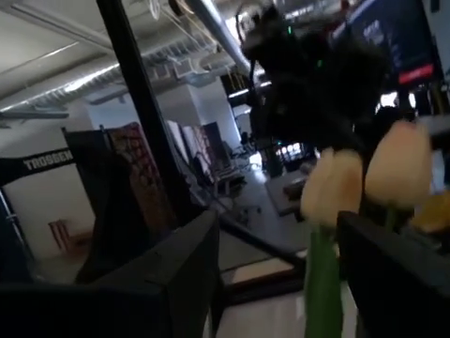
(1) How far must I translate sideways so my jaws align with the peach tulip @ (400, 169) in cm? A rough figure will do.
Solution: right by 6 cm
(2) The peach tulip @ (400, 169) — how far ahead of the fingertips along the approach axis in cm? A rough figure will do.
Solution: roughly 5 cm
